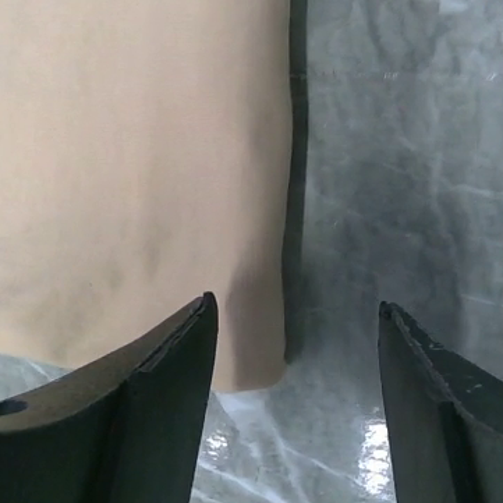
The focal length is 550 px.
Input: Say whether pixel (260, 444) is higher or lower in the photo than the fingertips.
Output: lower
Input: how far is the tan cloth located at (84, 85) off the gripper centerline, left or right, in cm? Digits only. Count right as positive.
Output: -7.8
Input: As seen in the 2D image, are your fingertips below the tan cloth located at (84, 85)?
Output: yes
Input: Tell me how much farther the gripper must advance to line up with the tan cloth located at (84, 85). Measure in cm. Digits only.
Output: 8.4
